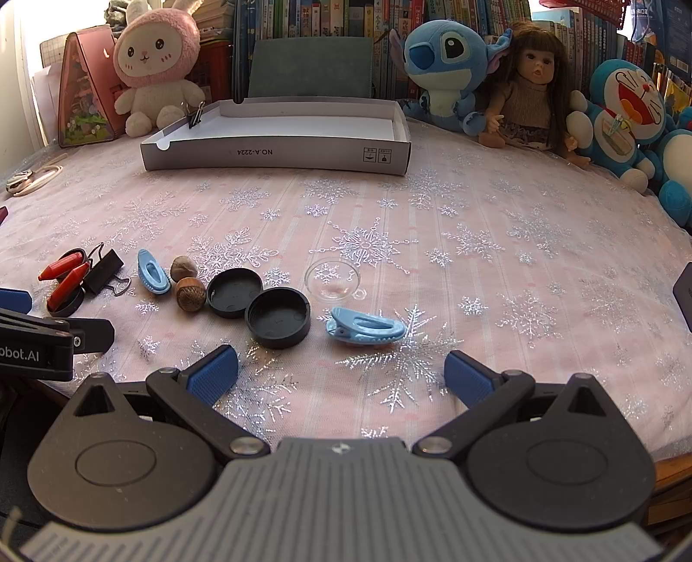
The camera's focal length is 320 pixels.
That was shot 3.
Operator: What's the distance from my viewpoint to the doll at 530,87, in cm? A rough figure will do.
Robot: It's roughly 39 cm from the lens.
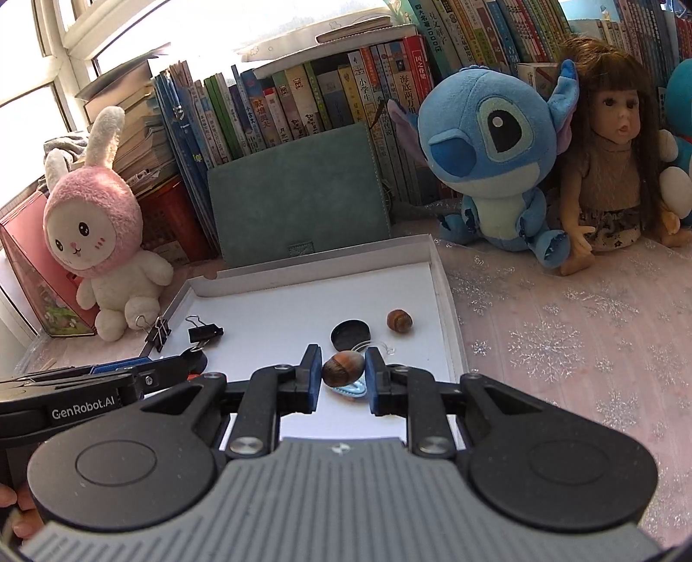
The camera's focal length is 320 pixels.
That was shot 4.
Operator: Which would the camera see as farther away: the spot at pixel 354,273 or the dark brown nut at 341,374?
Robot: I'd go with the spot at pixel 354,273.
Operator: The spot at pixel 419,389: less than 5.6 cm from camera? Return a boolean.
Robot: false
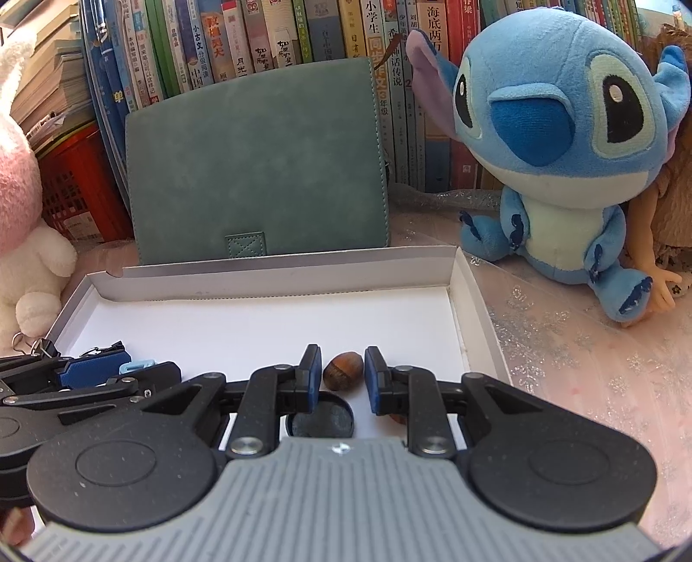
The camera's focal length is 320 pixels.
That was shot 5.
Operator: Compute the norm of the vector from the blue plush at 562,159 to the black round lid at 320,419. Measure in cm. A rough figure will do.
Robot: Around 18 cm, point to point.
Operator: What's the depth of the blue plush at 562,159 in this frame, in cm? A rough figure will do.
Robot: I'd estimate 13 cm.
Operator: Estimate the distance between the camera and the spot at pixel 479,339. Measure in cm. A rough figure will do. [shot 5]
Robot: Looks like 15 cm.
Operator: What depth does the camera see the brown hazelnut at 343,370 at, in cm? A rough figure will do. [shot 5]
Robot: Roughly 16 cm from the viewpoint.
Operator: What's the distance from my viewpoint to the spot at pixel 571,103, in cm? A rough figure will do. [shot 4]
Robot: I'd say 20 cm.
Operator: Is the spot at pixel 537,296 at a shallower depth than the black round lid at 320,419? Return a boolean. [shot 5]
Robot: false
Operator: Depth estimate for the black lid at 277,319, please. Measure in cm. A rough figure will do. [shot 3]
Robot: 17 cm, roughly.
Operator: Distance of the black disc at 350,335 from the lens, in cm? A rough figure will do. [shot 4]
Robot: Roughly 27 cm.
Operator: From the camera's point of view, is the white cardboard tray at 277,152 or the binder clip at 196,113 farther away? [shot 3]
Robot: The binder clip, I'd say.
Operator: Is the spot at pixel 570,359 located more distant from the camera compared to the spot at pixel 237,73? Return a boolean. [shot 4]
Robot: false
